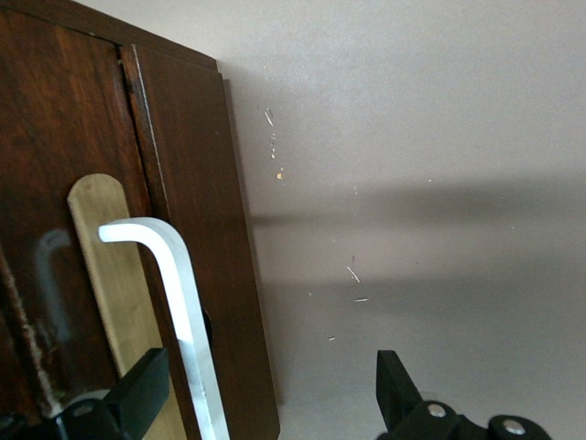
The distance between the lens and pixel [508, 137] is 9.6 in.
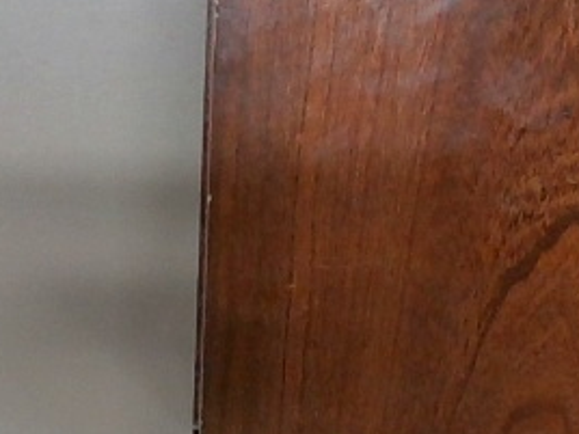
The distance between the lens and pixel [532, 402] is 15.6 in.
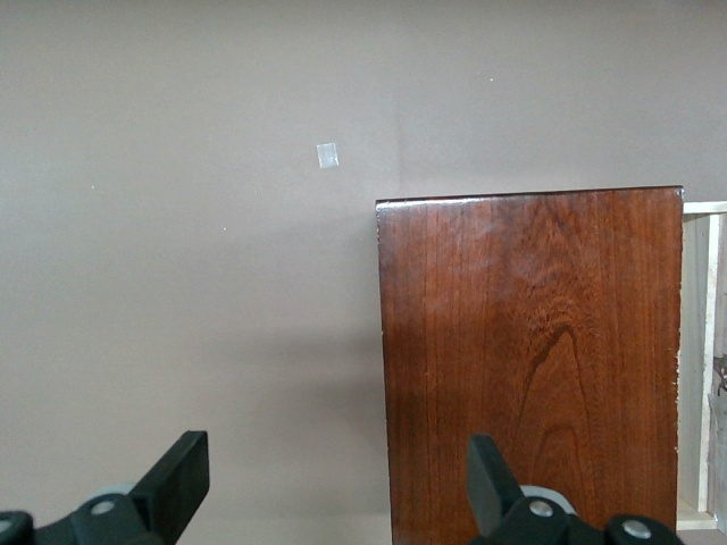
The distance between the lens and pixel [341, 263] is 22.8 in.
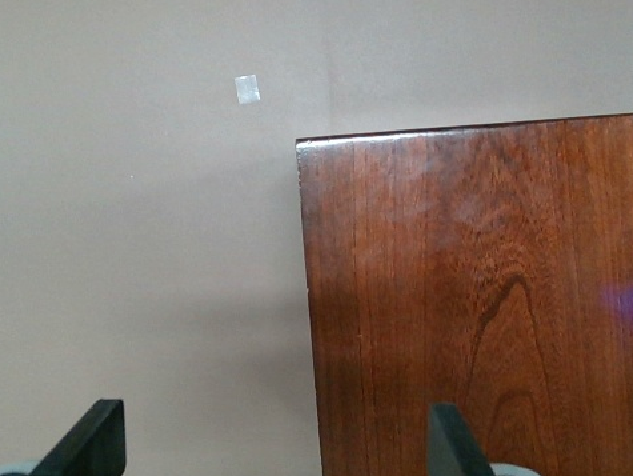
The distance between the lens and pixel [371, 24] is 22.0 in.
